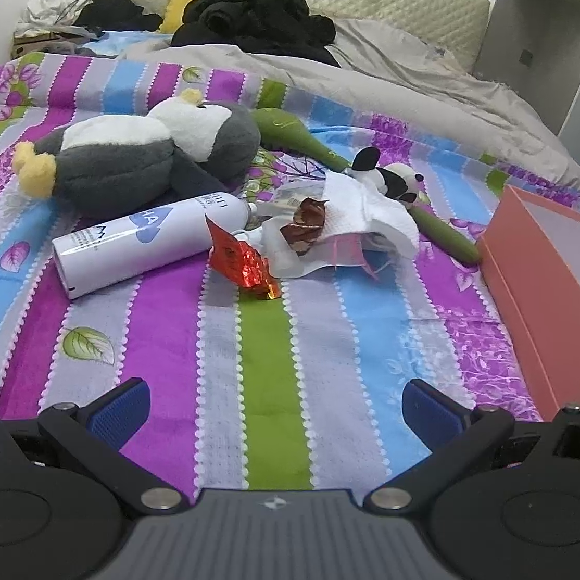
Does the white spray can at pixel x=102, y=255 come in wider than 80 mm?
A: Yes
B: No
B: No
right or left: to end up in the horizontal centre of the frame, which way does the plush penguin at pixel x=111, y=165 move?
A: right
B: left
A: right
